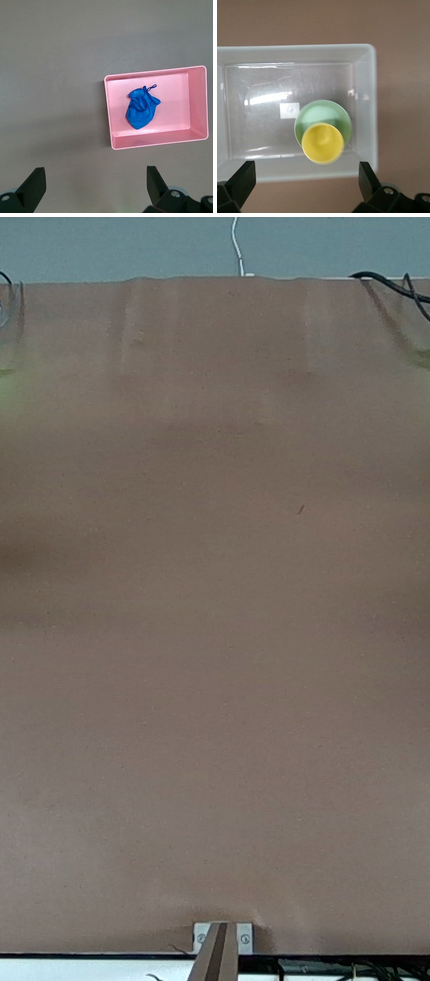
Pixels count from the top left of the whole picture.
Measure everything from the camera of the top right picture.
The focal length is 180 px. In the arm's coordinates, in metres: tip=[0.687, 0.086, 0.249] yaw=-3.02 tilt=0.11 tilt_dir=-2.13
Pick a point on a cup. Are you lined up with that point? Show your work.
Cup: at (322, 143)
Going straight down, the gripper lands at: (307, 137)
Offset right in the image ≈ 0.031 m
Offset up in the image ≈ -0.016 m
Image right, in the arm's axes = (cos(yaw), sin(yaw)) = (cos(-3.02), sin(-3.02)) = (-0.993, -0.121)
Image up, in the arm's axes = (-sin(yaw), cos(yaw)) = (0.121, -0.993)
Move = offset right * image right + offset up * image up = 0.031 * (-0.993, -0.121) + (-0.016) * (0.121, -0.993) = (-0.033, 0.012) m
Target = tip + move = (0.687, 0.086) + (-0.033, 0.012) = (0.654, 0.098) m
Distance to move = sqrt((-0.033)^2 + 0.012^2) = 0.035 m
Lined up (within 0.02 m)? 0.035 >= 0.02, so no
